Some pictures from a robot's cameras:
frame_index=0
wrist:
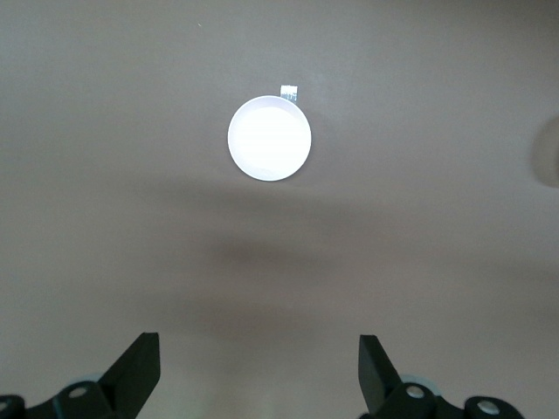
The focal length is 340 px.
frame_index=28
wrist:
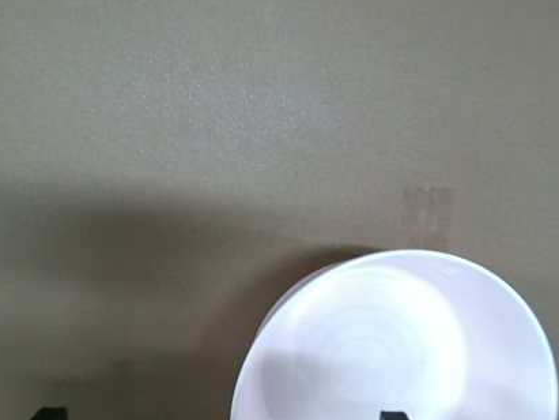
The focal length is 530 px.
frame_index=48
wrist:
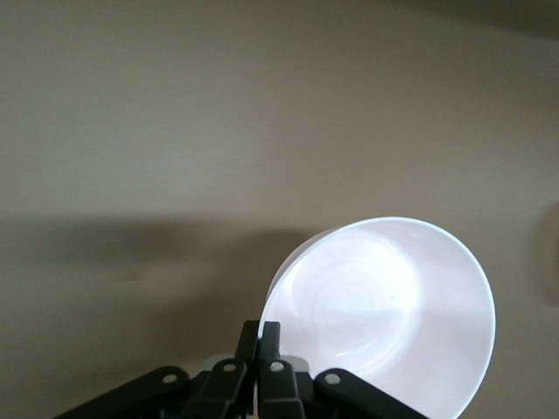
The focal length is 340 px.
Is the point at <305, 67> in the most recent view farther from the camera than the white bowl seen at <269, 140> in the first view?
no
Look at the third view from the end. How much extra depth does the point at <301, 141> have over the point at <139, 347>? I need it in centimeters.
38.4 centimetres
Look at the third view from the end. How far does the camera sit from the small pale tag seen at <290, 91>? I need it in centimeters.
51.0 centimetres
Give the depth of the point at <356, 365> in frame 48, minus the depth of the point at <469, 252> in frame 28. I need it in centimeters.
-3.3 centimetres
